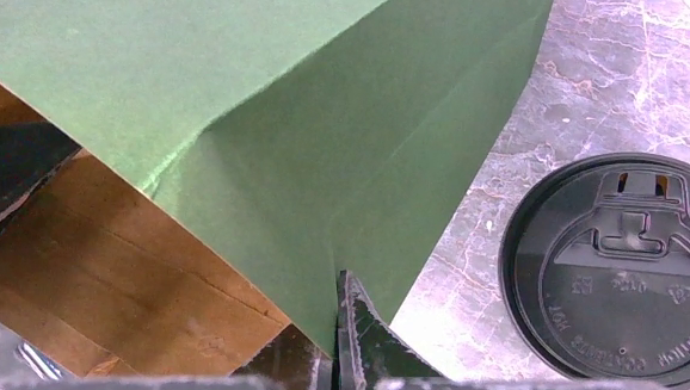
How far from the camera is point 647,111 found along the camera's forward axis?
0.946 feet

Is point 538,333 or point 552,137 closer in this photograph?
point 538,333

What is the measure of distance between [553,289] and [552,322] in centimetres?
1.2

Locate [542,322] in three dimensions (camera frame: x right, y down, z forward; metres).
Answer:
(0.072, 0.047, 0.186)

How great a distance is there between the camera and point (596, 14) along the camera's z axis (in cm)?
30.3

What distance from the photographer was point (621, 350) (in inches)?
6.97

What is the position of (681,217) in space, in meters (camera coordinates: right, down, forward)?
(0.115, 0.008, 0.175)

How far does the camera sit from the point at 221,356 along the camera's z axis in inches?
6.55

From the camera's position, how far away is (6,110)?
20.5 centimetres

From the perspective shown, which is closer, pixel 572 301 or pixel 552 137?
pixel 572 301

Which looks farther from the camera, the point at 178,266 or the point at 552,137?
the point at 552,137

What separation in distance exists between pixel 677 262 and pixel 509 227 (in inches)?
2.24

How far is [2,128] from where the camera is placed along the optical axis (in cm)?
19.9

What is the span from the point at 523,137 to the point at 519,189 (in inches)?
1.21

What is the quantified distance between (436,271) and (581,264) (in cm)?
13.8

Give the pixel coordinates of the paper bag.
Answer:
(199, 60)

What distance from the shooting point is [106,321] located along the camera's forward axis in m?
0.170

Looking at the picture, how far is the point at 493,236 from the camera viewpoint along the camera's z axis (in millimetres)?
308
